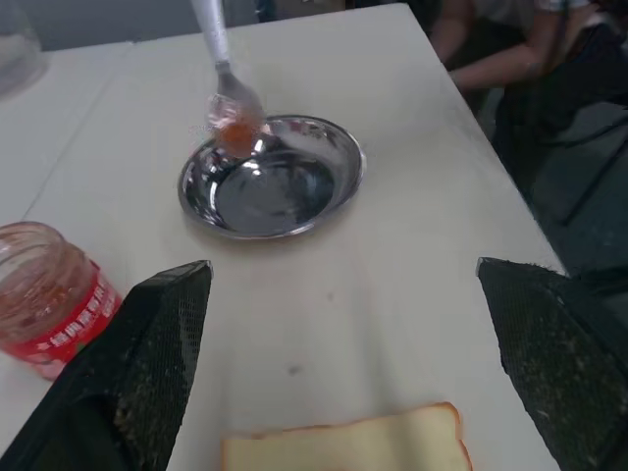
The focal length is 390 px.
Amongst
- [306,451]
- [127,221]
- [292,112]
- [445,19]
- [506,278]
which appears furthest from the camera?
[445,19]

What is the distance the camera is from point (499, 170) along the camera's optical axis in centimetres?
29.6

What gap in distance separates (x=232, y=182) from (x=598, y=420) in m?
0.29

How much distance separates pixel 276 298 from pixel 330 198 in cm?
8.9

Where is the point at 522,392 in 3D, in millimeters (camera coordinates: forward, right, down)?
(79, 43, 32)

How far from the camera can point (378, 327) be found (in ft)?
0.73

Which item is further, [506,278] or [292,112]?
[292,112]

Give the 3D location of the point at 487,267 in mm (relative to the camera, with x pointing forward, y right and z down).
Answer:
(95, 43, 7)

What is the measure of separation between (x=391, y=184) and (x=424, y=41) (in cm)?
25.9

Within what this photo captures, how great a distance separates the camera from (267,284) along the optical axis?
252 millimetres

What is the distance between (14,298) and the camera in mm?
183

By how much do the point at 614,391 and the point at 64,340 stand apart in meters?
0.23

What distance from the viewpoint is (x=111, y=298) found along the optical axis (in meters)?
0.23

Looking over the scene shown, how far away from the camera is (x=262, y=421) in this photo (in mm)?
195

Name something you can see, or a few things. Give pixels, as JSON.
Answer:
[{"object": "spoon", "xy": [228, 95]}]

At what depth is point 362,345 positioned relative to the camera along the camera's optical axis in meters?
0.22

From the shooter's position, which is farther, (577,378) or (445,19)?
(445,19)

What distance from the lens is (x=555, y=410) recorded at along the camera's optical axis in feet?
0.23
